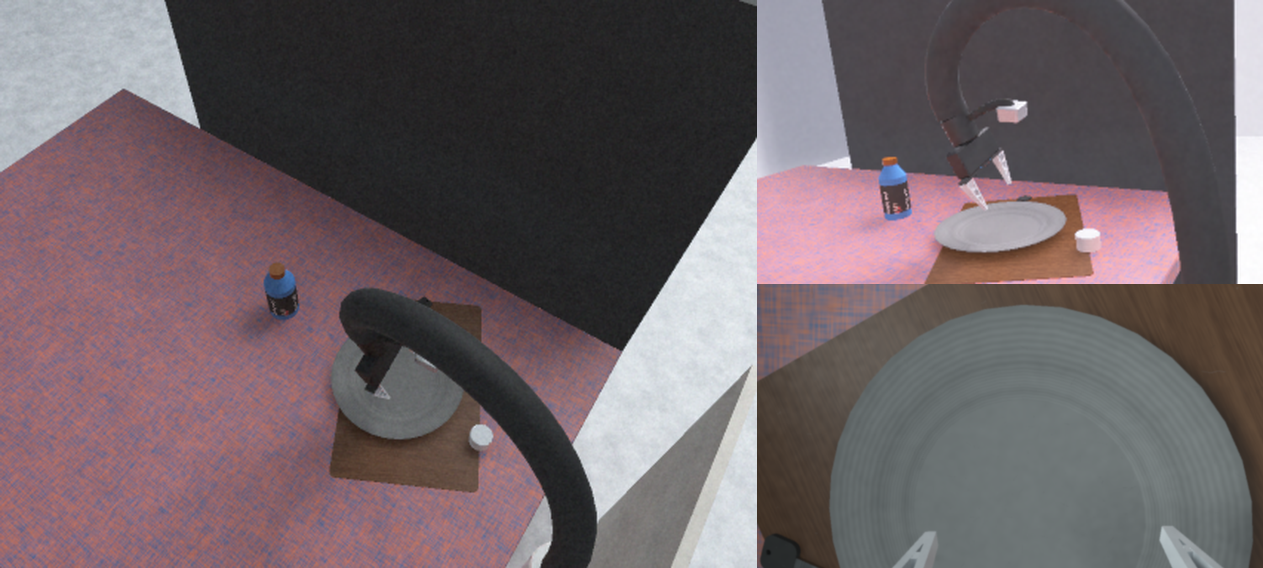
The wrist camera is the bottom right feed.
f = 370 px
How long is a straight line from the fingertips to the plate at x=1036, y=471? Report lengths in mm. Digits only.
76
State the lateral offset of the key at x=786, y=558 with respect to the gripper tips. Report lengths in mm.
left: 175
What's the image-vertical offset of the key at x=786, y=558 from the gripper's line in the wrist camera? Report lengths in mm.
down: 90
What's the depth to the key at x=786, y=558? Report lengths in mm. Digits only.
256
